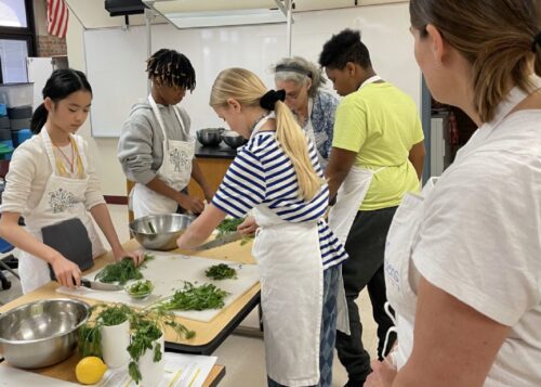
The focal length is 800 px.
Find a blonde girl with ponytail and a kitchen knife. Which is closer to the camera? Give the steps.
Blonde girl with ponytail: at (279, 227), depth ≈ 287.7 cm
Kitchen knife: at (220, 241), depth ≈ 334.4 cm
Comparison: 287.7 < 334.4
Closer: blonde girl with ponytail
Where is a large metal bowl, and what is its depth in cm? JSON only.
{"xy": [160, 229], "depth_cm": 341.0}
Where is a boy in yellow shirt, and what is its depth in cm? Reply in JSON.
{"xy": [368, 182], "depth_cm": 337.6}
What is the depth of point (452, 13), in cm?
182.3
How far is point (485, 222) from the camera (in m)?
1.748
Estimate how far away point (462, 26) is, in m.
1.818
